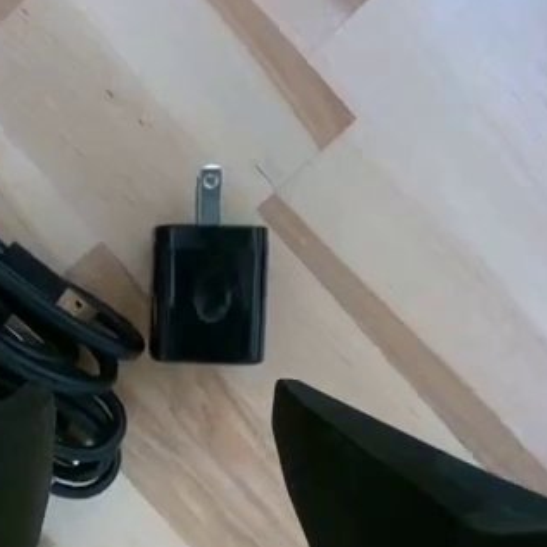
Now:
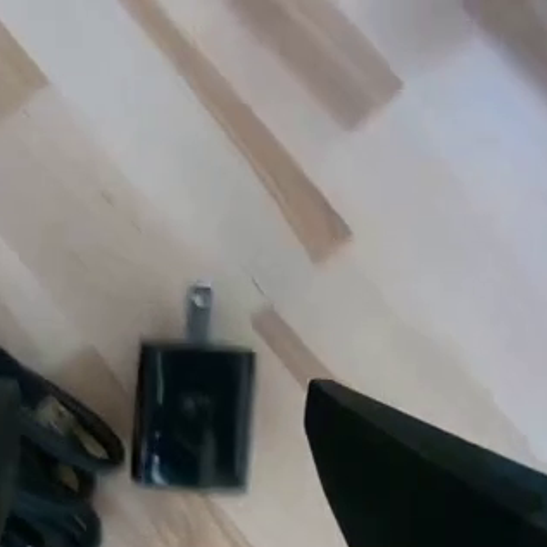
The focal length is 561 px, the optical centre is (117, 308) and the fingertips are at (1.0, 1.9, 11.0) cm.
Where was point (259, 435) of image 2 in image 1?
[271, 310]
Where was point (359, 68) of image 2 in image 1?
out of view
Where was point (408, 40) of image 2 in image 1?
out of view
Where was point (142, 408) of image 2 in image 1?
[158, 287]
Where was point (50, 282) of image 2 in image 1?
[60, 180]
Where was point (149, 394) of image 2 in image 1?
[164, 275]
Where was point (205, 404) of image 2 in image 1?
[218, 286]
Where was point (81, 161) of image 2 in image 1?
[84, 58]
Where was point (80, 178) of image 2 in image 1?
[83, 77]
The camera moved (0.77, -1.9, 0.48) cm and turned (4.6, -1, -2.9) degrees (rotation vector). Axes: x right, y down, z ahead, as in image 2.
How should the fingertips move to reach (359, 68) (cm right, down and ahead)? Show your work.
Same point in image 1: out of view, so can't triangulate
Depth by eye ≈ 17.8 cm
Right of the camera = (x - centre x) × depth / focal length = (359 - 117) × 17.8 / 561 = 7.7 cm
Down from the camera = (y - centre y) × depth / focal length = (68 - 308) × 17.8 / 561 = -7.6 cm
Offset = (right, down, depth) - fingertips = (7.7, -7.6, 17.8) - (1.0, 1.9, 11.0) = (6.7, -9.5, 6.8) cm
Between the fingers? no
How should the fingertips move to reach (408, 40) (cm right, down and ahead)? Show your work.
Same point in image 1: out of view, so can't triangulate
Depth by eye ≈ 17.8 cm
Right of the camera = (x - centre x) × depth / focal length = (408 - 117) × 17.8 / 561 = 9.2 cm
Down from the camera = (y - centre y) × depth / focal length = (40 - 308) × 17.8 / 561 = -8.5 cm
Offset = (right, down, depth) - fingertips = (9.2, -8.5, 17.8) - (1.0, 1.9, 11.0) = (8.2, -10.4, 6.8) cm
Between the fingers? no
